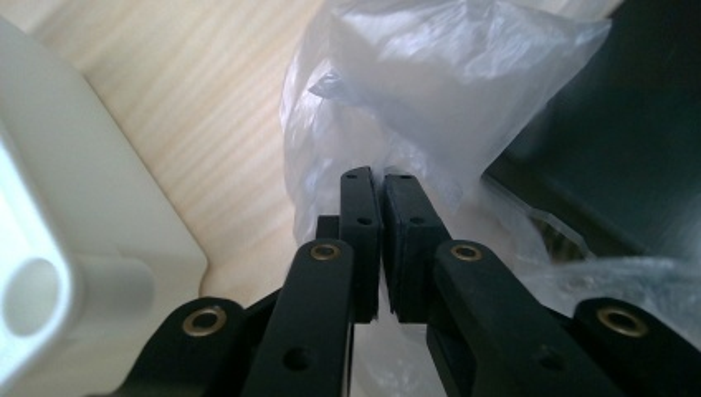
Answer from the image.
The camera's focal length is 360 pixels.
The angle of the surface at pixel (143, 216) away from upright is 8 deg.
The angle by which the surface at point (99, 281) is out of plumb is 10 deg.
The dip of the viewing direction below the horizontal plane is 70 deg.
